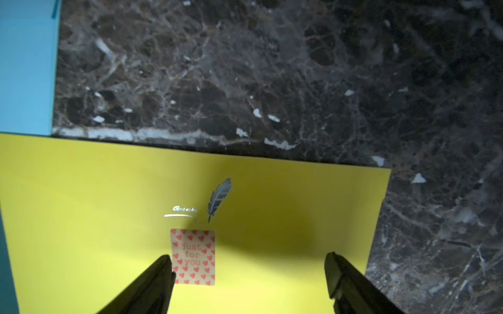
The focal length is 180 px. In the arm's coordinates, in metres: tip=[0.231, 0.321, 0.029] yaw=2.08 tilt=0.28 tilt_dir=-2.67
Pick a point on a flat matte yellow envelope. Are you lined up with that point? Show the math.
Flat matte yellow envelope: pixel (81, 217)
Spot straight below the gripper: (249, 242)
Offset right in the image ≈ -0.102 m
Offset up in the image ≈ 0.017 m
Image right, in the arm's axes = (cos(yaw), sin(yaw)) = (cos(2.08), sin(2.08)) = (-0.487, 0.873)
Image up, in the arm's axes = (-sin(yaw), cos(yaw)) = (-0.873, -0.487)
Move = offset right * image right + offset up * image up = -0.102 * (-0.487, 0.873) + 0.017 * (-0.873, -0.487) = (0.035, -0.097) m
Goal = tip + move = (0.231, 0.321) + (0.035, -0.097) = (0.266, 0.224) m
Length of the move = sqrt(0.035^2 + (-0.097)^2) = 0.103 m
Lined up (within 0.02 m)? 0.103 >= 0.02, so no
